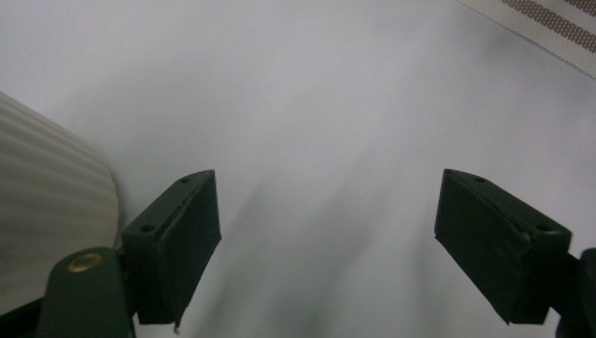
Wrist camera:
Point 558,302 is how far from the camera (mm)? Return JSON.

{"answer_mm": 60}

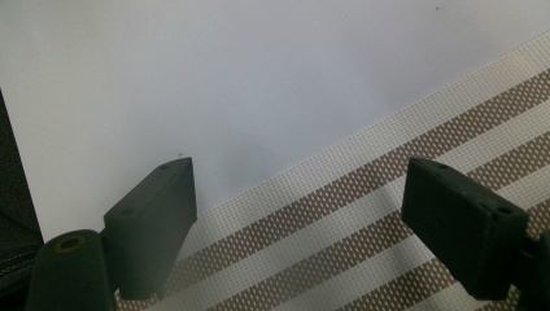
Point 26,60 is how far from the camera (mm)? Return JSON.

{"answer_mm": 152}

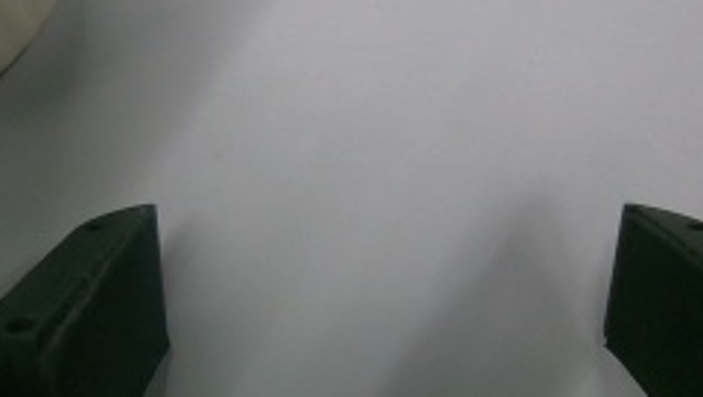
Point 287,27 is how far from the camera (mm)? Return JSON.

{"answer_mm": 121}

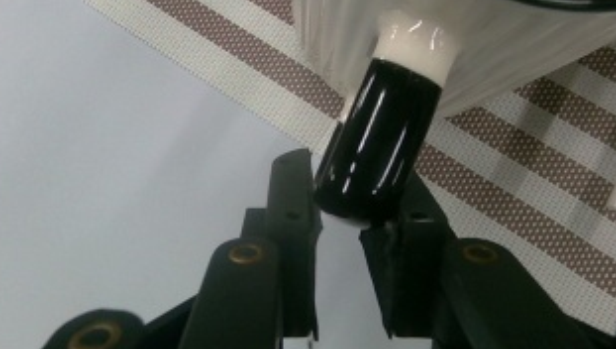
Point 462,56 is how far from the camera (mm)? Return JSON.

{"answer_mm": 87}

